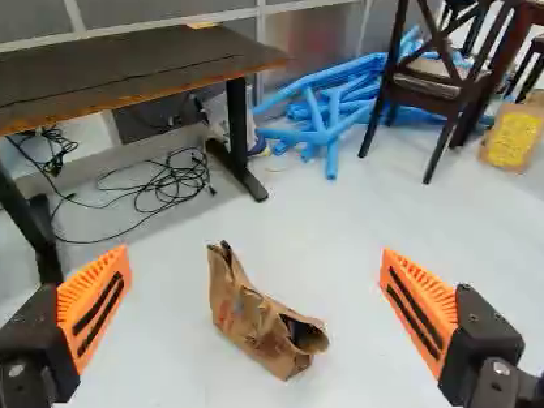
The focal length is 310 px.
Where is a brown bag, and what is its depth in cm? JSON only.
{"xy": [245, 321], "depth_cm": 86.1}
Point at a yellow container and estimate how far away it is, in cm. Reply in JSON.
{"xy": [515, 137], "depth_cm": 158.1}
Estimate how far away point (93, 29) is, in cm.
128.3
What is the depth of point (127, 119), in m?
1.524
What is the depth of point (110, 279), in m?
0.153
